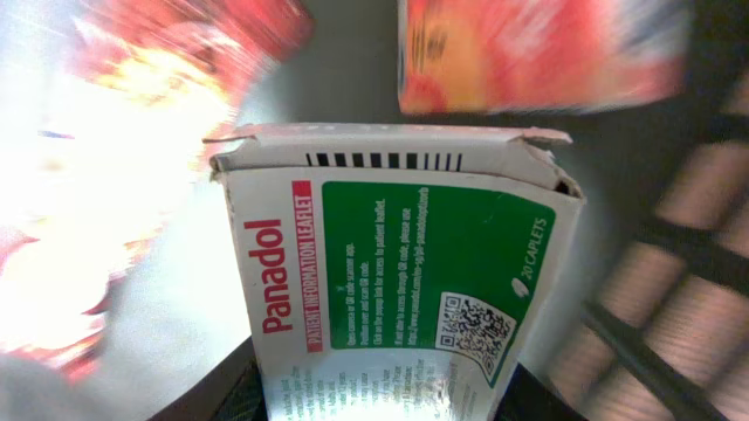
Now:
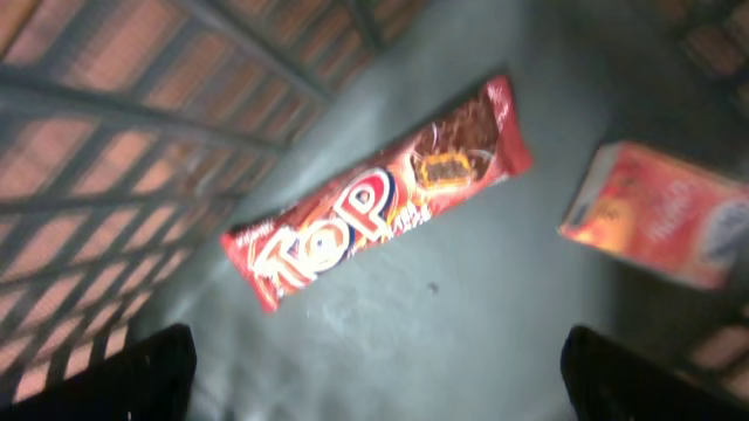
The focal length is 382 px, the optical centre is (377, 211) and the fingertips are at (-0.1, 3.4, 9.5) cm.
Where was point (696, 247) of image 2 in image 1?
[603, 36]
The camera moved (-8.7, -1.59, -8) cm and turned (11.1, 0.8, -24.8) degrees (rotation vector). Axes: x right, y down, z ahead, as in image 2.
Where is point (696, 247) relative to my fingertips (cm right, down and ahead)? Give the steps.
Same point in image 1: (603, 36)
Lens distortion: small
Corrected for the turn = (603, 36) rotated by (-11.1, -0.8, 24.8) degrees = (621, 219)
Disparity in x = 621 - 696 = -75 px
Pixels from centre = 621 - 377 = 244 px
Depth = (focal length * move right - pixels from centre * move ahead) / disparity = (382 * (-8.7) - 244 * (-8)) / (-75) = (-3323.4 - (-1952)) / (-75) = -1371.4 / (-75) = 18.3 cm
Right of the camera ~ 15.6 cm
Down from the camera ~ 1.8 cm
Offset = (right, down, depth) - fingertips = (15.6, 1.8, 18.3) - (-0.1, 3.4, 9.5) = (15.7, -1.6, 8.8) cm
Between the fingers? no
